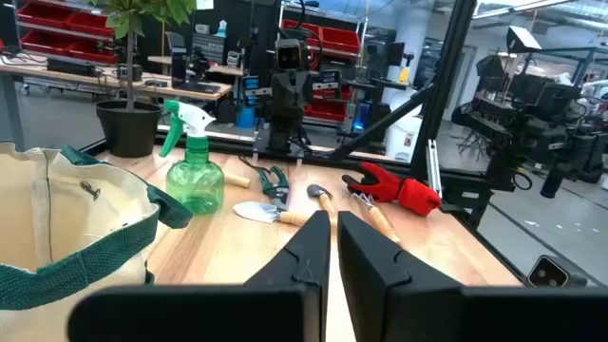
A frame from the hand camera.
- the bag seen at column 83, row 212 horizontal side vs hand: left
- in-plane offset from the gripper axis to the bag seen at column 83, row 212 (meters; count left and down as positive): (0.201, 0.064)
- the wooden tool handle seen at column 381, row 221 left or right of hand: right
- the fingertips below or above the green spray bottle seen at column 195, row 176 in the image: below
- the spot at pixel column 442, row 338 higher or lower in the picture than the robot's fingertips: lower
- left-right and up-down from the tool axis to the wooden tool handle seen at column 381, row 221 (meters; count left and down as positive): (-0.111, 0.189)
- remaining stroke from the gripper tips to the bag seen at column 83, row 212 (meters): 0.135
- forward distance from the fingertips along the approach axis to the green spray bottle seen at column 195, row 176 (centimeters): 32.8
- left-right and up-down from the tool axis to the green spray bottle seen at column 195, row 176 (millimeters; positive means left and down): (175, 103)
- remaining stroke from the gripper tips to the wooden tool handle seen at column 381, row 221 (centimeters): 34.9
